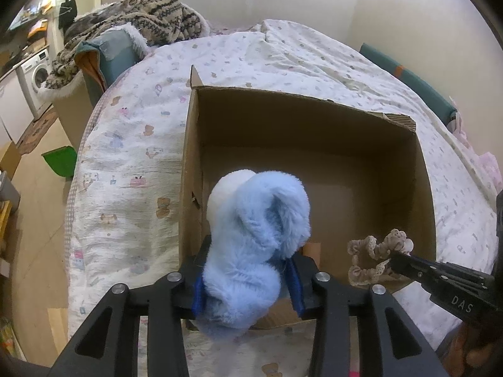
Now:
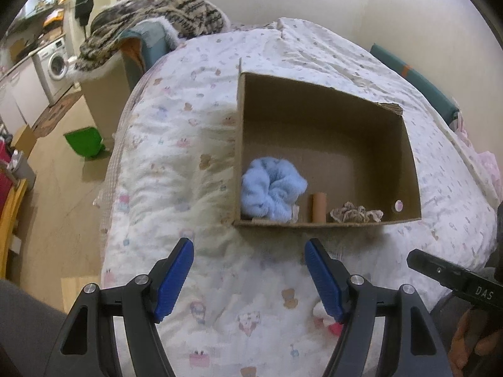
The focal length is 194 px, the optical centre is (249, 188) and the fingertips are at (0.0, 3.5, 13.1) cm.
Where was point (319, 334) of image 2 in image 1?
out of view
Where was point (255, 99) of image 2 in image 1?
[216, 121]
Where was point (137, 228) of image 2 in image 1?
[91, 295]
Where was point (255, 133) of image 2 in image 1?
[222, 164]
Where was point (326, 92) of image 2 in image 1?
[311, 104]
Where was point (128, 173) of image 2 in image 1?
[80, 222]
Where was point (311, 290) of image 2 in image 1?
[298, 360]
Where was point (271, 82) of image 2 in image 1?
[235, 97]
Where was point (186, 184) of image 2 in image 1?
[142, 237]
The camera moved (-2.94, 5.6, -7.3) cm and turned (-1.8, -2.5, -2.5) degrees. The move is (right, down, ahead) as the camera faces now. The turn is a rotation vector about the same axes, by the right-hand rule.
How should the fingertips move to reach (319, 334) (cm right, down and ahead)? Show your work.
Same point in image 1: out of view, so can't triangulate
Depth by eye ~ 18.1 cm
Right of the camera ~ 8.8 cm
Down from the camera ~ 18.3 cm
Offset = (right, down, depth) - fingertips = (8.8, 18.3, 18.1) - (0.0, 3.5, 13.1) = (8.8, 14.8, 5.0) cm
If I closed now, would that point be between the fingertips? no
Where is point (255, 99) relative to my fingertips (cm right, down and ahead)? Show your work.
Same point in image 1: (216, 121)
Lens distortion: small
Without the rotation = (216, 121) rotated by (1.8, 2.5, 2.5) degrees = (227, 113)
Parallax in x = 227 - 255 = -28 px
Pixels from centre = 227 - 249 = -22 px
Depth = (focal length * move right - pixels from centre * move ahead) / parallax = (194 * (-2.94) - (-22) * (-7.3)) / (-28) = (-570.36 - 160.6) / (-28) = -730.96 / (-28) = 26.1 cm
Right of the camera ~ 0.9 cm
Down from the camera ~ -13.0 cm
Offset = (right, down, depth) - fingertips = (0.9, -13.0, 26.1) - (0.0, 3.5, 13.1) = (0.9, -16.5, 13.0) cm
If I closed now, would that point be between the fingertips? no
